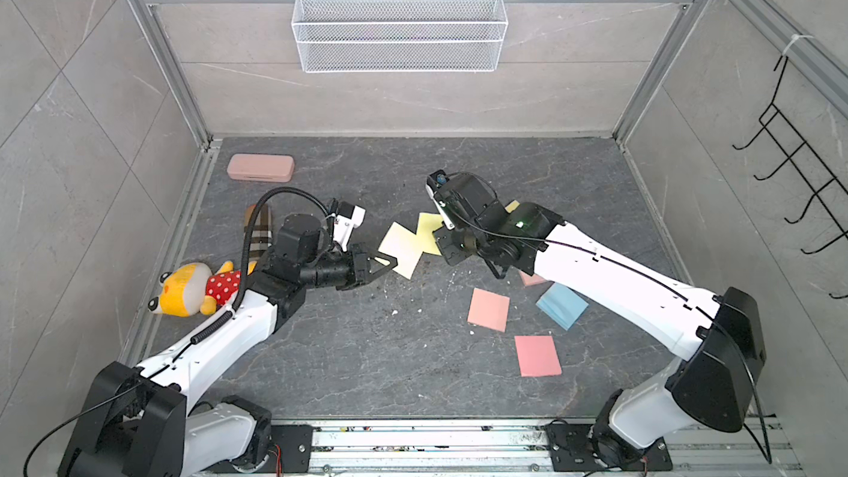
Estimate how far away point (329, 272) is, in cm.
70.5
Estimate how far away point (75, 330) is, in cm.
72.1
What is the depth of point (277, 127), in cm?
125.8
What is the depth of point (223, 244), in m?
1.019
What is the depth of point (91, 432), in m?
0.418
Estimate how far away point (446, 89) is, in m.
1.154
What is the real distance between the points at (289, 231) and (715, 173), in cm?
90.0
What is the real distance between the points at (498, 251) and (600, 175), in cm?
74.4
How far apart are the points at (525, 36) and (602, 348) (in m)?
0.696
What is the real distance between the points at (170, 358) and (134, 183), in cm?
62.5
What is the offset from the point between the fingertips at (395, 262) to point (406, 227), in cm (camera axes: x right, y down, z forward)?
2.0, -6.0, 1.7
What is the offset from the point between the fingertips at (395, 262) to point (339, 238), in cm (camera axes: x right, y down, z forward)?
-9.8, -4.7, -3.1
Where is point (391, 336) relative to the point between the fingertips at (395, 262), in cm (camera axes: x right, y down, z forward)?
-0.7, 16.7, 9.1
